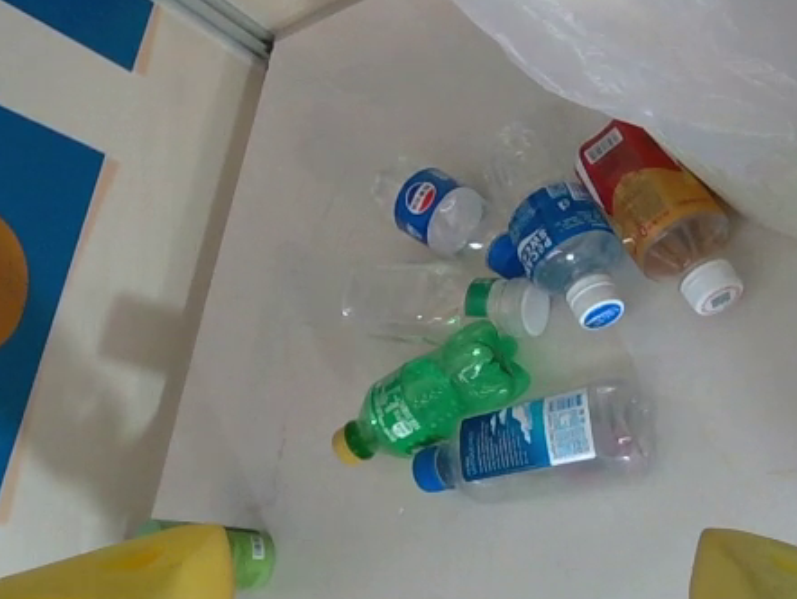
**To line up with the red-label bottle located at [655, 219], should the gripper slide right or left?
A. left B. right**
B

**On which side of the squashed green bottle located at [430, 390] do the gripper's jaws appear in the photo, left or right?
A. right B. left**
A

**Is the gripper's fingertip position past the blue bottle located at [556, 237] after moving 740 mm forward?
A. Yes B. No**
A

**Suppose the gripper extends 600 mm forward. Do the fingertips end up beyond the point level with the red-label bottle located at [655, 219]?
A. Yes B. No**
A

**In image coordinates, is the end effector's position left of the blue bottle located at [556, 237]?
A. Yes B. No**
A

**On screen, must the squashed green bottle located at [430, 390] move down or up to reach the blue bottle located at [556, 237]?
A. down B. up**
B

